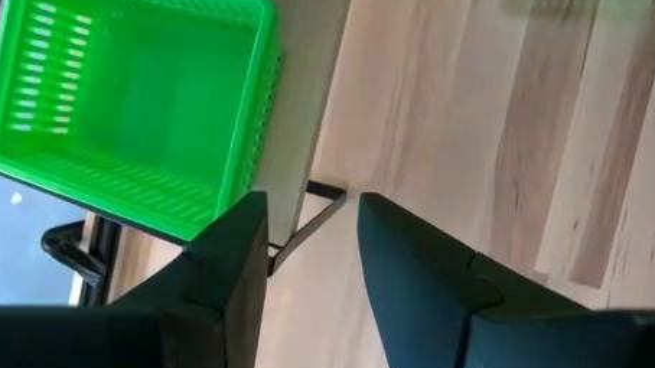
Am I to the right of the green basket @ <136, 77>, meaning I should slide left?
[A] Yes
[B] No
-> A
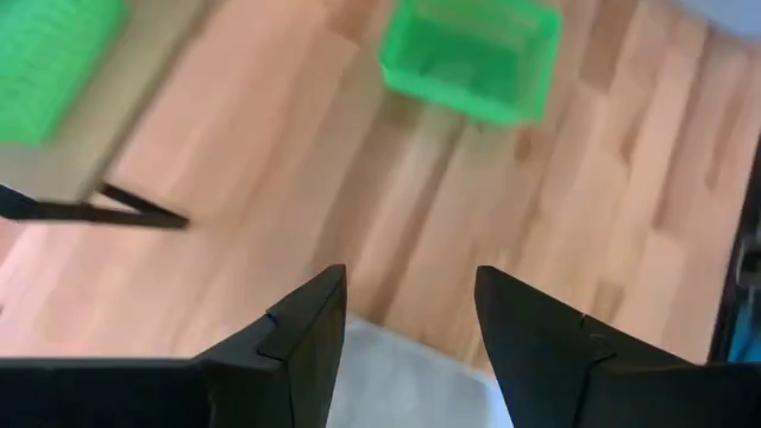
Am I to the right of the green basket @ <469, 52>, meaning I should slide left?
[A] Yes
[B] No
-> B
